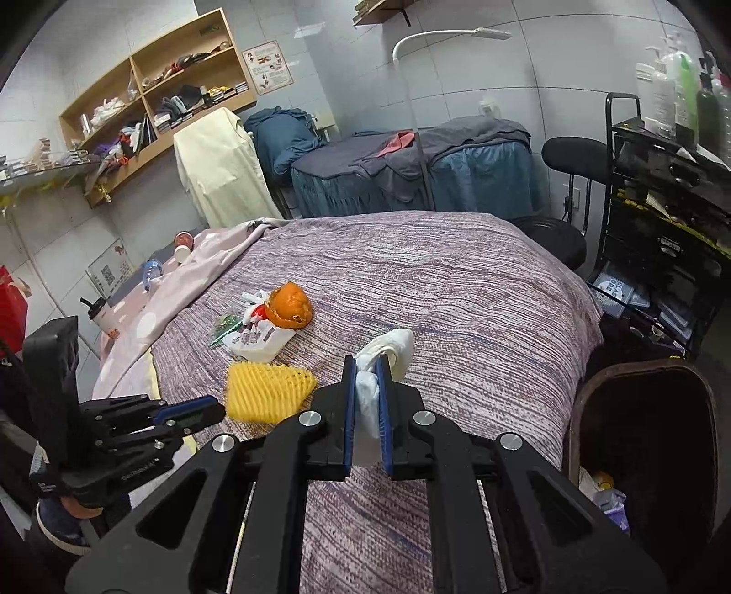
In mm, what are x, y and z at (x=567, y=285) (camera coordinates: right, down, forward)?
(214, -11, 246)

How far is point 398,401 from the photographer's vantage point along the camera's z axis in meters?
0.089

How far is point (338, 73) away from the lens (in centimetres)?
189.2

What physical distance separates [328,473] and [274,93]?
10.010ft

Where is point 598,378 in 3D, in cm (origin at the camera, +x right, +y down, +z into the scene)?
(21.8, 7.8, 19.0)

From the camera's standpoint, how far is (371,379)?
108mm

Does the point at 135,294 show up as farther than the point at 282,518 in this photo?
Yes

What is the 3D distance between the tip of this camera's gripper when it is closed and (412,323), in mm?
143

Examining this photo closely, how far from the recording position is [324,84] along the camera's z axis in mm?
2220

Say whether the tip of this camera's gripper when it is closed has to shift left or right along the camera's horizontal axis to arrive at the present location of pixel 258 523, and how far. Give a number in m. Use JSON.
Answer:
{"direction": "left", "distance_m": 0.023}

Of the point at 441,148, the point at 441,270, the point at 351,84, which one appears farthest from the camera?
the point at 351,84

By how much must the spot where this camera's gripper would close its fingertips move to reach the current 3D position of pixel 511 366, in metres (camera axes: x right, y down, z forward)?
(0.105, 0.015, 0.055)

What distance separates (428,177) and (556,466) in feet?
2.474

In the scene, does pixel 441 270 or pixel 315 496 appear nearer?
pixel 315 496

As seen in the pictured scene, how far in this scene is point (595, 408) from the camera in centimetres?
18.1

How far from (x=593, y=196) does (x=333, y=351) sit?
959 millimetres

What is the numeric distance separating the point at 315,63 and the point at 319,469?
3.214 m

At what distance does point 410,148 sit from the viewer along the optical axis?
0.765m

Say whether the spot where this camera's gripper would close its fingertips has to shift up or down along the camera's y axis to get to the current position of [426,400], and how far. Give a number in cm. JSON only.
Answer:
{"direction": "down", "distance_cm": 4.2}

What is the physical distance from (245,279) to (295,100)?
8.636 ft

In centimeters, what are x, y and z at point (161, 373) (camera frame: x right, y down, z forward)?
(-34.2, 12.9, 36.2)

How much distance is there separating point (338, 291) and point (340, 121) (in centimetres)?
275.0

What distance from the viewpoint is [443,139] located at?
2.475 ft

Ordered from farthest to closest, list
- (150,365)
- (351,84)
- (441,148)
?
(351,84) > (441,148) > (150,365)

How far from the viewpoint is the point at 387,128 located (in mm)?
1830

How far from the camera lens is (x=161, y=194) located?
5.229ft

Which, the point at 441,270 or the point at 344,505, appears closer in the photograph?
the point at 344,505
